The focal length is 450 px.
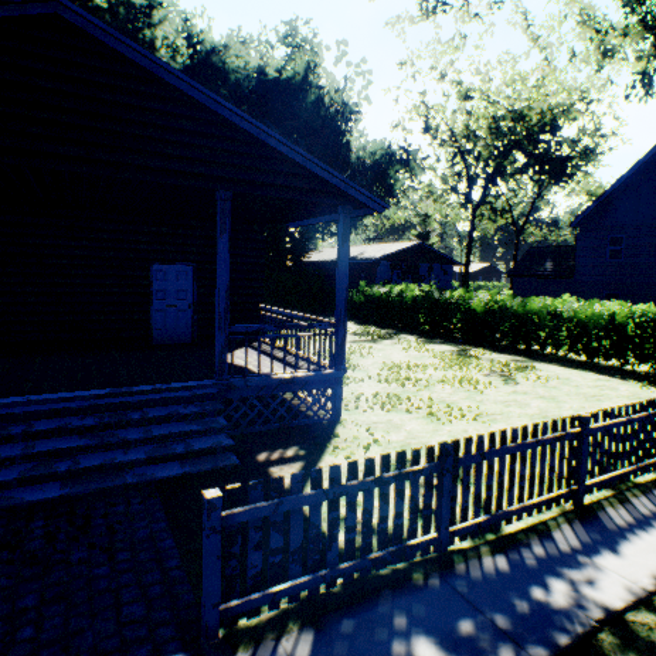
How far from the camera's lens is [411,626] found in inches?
157

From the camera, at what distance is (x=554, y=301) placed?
18.0m

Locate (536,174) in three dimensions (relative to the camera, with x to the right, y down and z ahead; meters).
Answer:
(22.05, -16.29, 46.37)

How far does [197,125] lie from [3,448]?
5657 millimetres

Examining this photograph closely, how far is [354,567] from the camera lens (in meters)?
4.54

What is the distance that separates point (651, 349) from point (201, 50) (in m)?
39.4

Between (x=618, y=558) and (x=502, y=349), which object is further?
(x=502, y=349)

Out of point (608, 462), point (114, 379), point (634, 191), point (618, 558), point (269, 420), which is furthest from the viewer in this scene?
point (634, 191)

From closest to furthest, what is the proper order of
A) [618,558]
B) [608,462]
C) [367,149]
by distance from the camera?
[618,558] → [608,462] → [367,149]

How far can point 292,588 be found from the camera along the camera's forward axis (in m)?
4.23

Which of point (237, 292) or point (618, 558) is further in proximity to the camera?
point (237, 292)

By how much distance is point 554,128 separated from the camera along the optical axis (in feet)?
133

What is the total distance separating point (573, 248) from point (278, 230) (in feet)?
72.1

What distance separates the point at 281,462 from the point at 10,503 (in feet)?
11.7

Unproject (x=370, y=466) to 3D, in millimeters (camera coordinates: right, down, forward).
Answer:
(425, 1353, 4532)

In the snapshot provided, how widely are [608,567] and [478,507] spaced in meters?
1.39

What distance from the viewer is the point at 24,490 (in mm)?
6083

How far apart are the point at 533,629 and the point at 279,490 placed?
2479 mm

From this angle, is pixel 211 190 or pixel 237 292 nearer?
pixel 211 190

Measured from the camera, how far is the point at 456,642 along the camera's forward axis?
3.83 meters

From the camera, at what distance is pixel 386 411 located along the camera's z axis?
10.3m

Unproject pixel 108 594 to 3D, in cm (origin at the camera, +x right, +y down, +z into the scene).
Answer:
(-206, 249, 449)

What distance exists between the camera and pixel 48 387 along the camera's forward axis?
26.2ft
